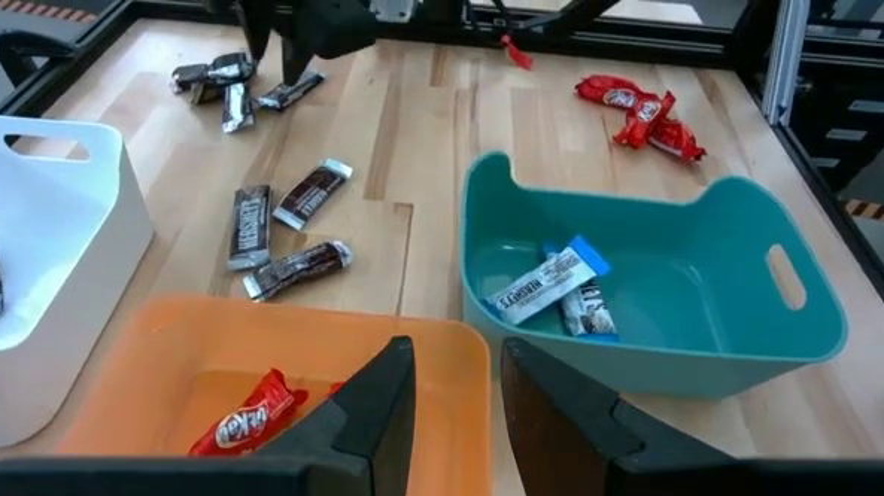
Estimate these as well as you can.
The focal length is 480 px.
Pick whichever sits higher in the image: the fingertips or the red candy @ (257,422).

The fingertips.

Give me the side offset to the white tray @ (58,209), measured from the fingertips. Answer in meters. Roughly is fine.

Left 0.28 meters.

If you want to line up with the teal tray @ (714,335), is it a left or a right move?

Right.

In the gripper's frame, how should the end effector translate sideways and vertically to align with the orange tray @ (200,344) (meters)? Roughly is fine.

Left 0.14 meters and down 0.08 meters.

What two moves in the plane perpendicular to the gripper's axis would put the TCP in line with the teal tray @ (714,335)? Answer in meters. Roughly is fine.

Right 0.19 meters and down 0.10 meters.

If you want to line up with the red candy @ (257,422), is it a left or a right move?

Left.

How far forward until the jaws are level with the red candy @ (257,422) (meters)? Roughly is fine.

~0.12 meters.

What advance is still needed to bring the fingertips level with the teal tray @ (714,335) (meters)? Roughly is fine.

~0.20 meters.

